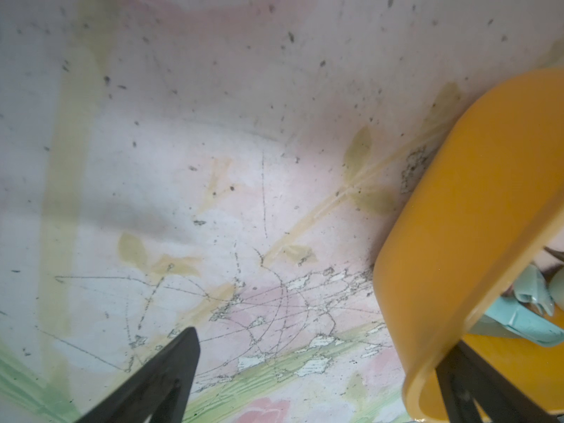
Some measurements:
lateral and vertical end effector move to the shallow yellow plastic storage box at (549, 134): right by 6.7 cm and up by 7.5 cm
viewer distance to the shallow yellow plastic storage box at (549, 134): 6.8 cm
